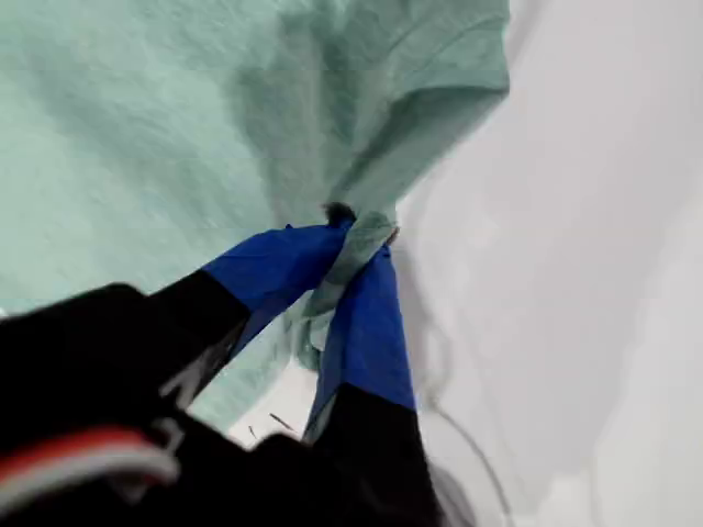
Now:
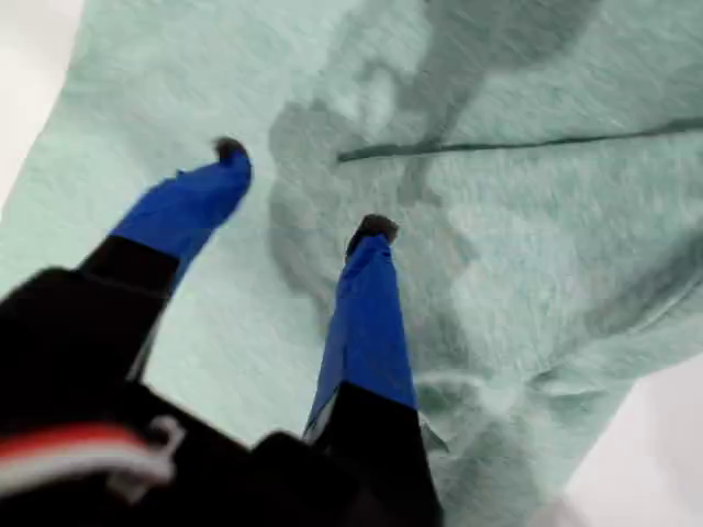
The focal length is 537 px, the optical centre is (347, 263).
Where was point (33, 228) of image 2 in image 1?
out of view
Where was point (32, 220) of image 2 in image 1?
out of view
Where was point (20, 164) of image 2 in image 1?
out of view
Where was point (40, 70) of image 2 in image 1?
out of view
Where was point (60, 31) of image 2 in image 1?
out of view
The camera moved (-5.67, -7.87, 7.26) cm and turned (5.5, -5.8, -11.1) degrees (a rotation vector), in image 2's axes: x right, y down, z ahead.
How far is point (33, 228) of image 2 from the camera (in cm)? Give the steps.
In image 1: out of view, so can't triangulate
Depth by eye ≈ 29.7 cm
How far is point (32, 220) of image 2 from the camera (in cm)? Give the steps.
In image 1: out of view, so can't triangulate
Depth by eye ≈ 29.6 cm
